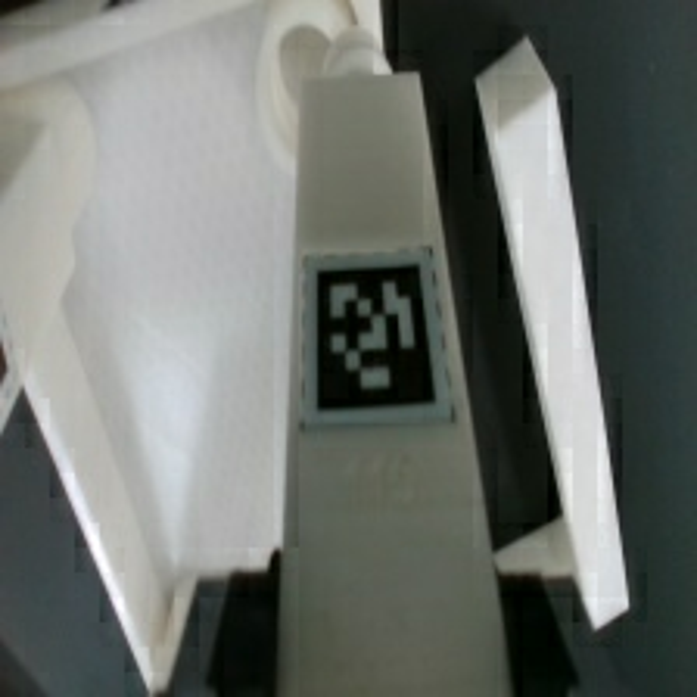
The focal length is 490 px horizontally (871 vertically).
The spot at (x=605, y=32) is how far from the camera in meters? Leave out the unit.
0.186
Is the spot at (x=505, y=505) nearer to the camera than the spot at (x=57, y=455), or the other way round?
spot at (x=57, y=455)
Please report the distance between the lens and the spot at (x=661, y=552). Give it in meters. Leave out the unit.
0.282
